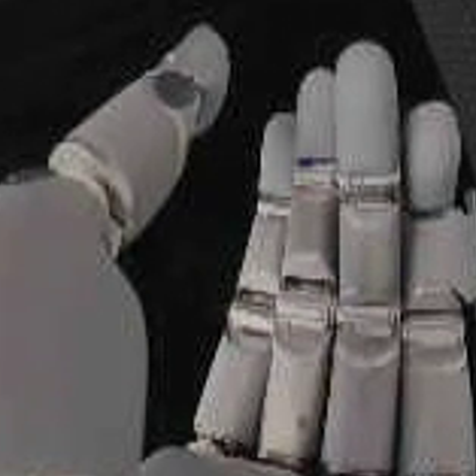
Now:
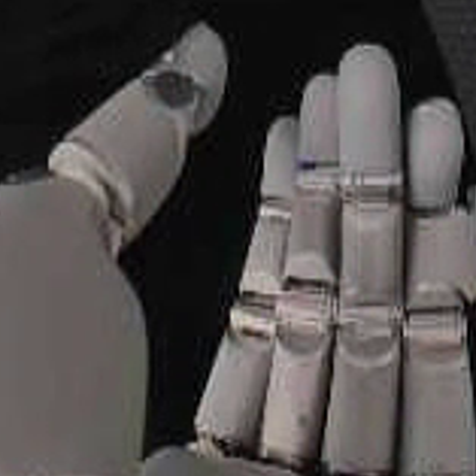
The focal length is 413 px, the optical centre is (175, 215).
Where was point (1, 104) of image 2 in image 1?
[10, 122]
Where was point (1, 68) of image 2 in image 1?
[10, 86]
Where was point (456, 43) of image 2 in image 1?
[449, 57]
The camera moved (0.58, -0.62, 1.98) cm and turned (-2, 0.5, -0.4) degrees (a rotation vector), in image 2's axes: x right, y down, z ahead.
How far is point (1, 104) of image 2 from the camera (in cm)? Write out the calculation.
Same point in image 1: (10, 122)
Lens distortion: too large to triangulate
Depth by eye ≈ 91.5 cm
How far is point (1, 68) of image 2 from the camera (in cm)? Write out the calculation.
Same point in image 1: (10, 86)
Lens distortion: too large to triangulate
Depth by eye ≈ 95.6 cm
